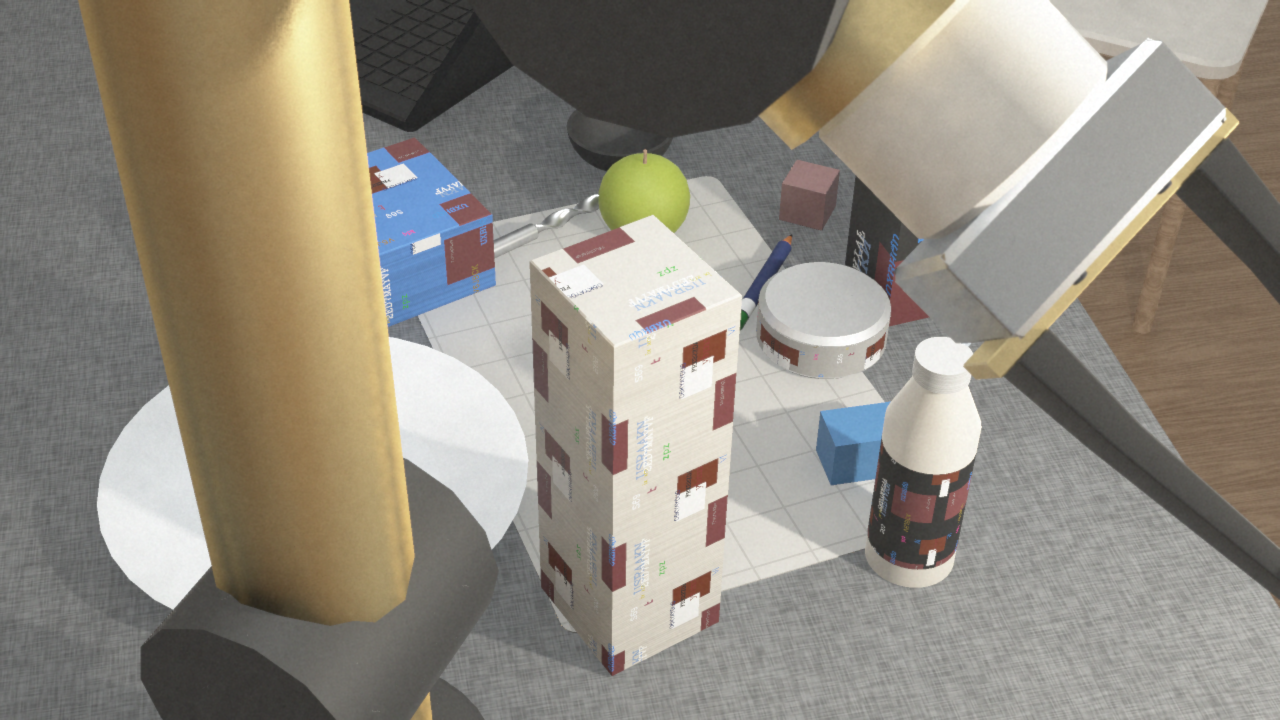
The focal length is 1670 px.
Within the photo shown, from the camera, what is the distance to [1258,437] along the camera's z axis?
230.4cm

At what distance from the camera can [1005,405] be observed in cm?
105.2

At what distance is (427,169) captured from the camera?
1.131 meters

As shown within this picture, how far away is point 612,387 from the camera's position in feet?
2.462

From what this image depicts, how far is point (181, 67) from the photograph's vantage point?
1.634 feet

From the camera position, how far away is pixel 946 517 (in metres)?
0.901

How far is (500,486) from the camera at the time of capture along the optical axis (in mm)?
968

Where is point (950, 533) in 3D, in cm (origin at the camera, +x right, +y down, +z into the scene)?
(17.0, 9.5, 91.3)

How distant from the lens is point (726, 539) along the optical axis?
3.151 feet

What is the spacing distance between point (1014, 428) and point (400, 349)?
15.23 inches

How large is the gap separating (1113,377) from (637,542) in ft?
1.313

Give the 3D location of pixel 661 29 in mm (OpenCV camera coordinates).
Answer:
(5, -82, 415)

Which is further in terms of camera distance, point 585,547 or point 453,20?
point 453,20

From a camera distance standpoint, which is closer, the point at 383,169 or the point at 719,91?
the point at 719,91

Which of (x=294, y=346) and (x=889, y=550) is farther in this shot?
(x=889, y=550)

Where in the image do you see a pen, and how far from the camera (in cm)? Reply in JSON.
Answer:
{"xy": [763, 278], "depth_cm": 112.8}

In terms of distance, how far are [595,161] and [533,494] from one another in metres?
0.322

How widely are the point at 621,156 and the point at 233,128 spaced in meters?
0.704
